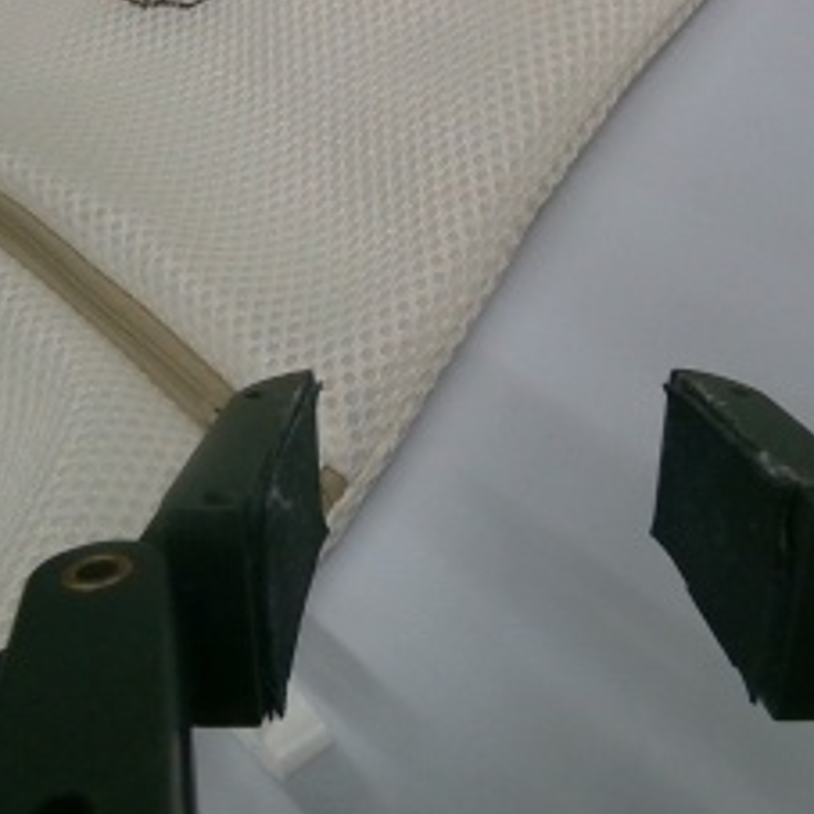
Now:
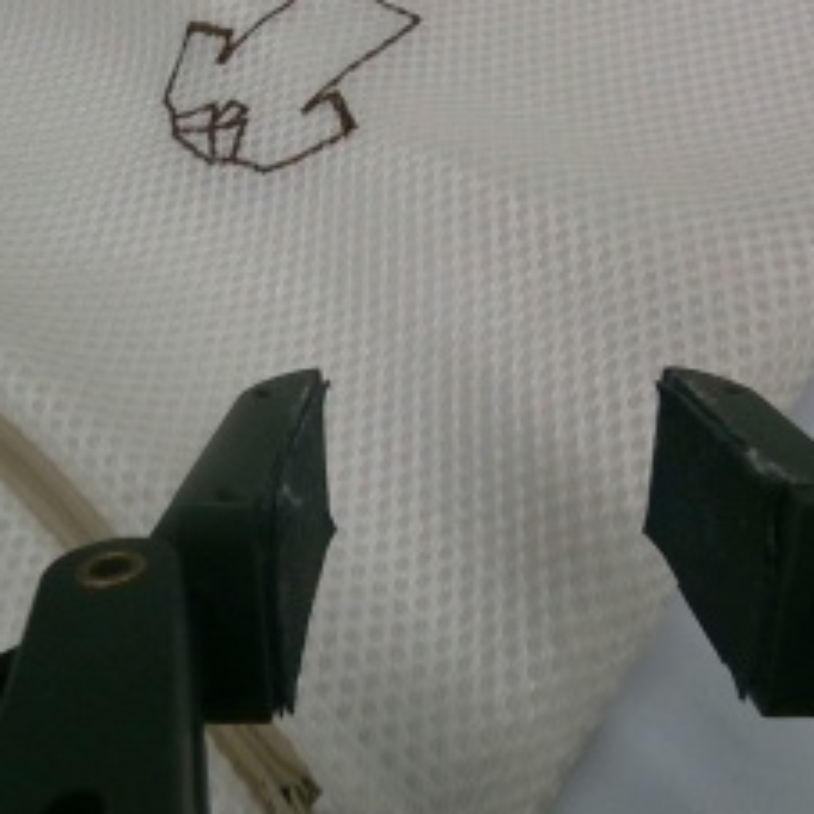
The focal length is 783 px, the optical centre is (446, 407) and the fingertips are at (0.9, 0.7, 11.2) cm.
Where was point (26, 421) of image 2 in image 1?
[26, 192]
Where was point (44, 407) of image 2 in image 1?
[43, 182]
